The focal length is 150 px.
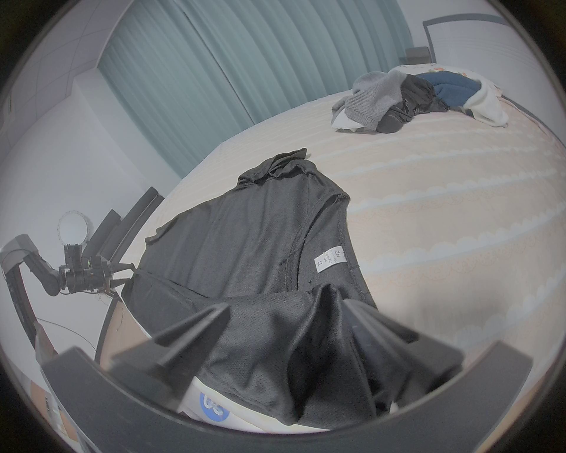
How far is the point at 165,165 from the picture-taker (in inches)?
77.68

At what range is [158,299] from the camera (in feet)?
0.739

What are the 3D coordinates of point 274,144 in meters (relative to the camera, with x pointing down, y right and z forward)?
(-0.279, -0.029, 0.481)

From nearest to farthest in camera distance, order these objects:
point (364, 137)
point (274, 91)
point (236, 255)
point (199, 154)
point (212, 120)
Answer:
point (236, 255)
point (364, 137)
point (274, 91)
point (212, 120)
point (199, 154)

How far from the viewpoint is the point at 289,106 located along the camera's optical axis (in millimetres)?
1206

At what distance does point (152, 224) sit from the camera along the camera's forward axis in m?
0.619

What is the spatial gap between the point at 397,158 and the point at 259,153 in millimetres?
408

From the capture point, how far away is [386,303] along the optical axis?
0.101 m

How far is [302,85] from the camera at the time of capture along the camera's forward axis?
104.3 cm

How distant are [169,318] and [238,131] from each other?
1827 millimetres

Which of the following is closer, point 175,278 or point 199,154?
point 175,278

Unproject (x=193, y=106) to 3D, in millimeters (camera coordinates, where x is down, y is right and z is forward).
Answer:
(-1378, -1030, 1312)

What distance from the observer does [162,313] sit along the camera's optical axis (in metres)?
0.197

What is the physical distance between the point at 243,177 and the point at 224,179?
168 mm

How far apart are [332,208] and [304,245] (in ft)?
0.195

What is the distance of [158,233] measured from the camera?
17.05 inches

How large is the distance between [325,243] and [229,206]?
22.6 centimetres

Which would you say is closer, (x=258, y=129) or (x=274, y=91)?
(x=258, y=129)

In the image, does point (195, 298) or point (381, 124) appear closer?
point (195, 298)

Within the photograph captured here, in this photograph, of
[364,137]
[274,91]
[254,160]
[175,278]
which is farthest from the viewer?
[274,91]

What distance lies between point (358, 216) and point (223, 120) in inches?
73.58

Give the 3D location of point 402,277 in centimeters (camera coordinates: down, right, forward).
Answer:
(4.3, 10.2, 10.7)

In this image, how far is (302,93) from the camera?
1100mm
